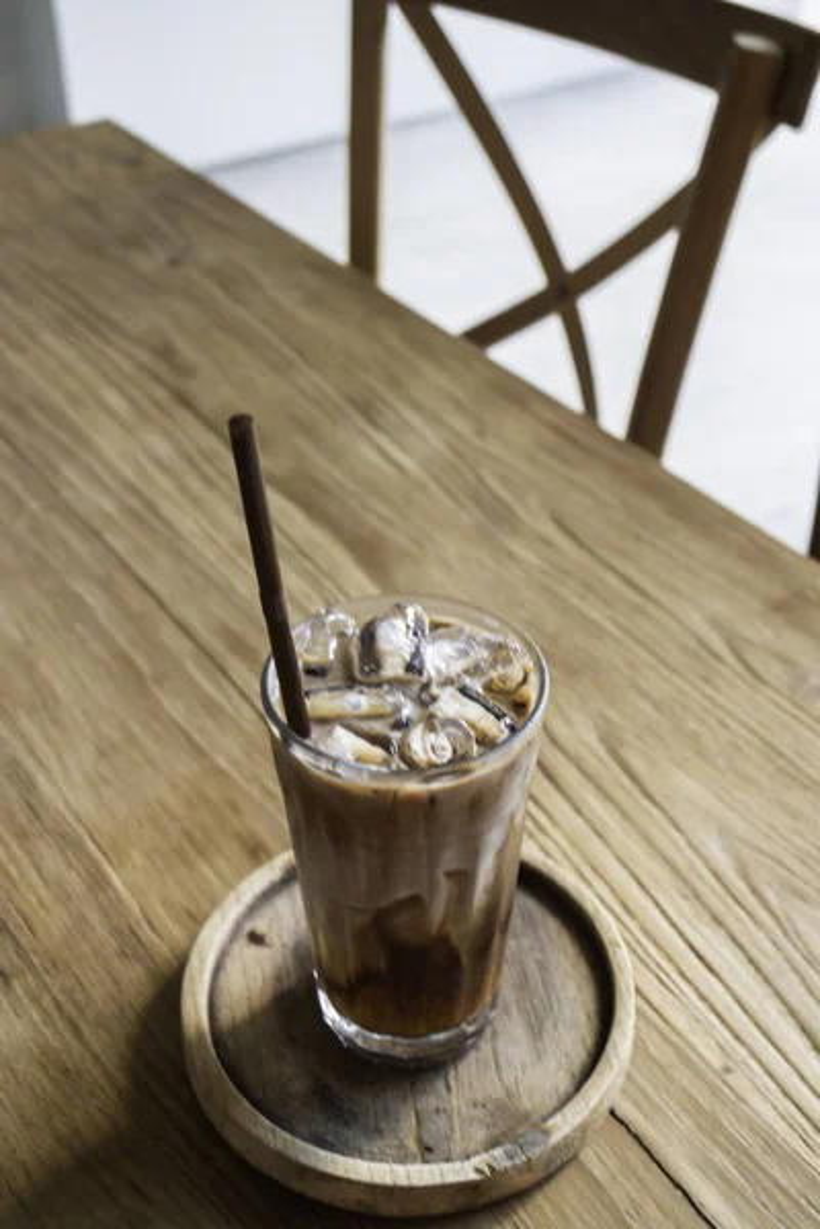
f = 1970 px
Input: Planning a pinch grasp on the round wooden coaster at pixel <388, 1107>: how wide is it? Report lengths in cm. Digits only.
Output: 14.6
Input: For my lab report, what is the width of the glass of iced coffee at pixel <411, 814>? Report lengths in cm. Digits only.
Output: 7.5
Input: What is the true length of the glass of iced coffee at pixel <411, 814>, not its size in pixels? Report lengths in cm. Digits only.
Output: 14.8
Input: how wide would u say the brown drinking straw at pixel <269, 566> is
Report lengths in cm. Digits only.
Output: 0.6
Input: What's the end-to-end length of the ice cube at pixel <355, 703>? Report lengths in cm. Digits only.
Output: 3.1
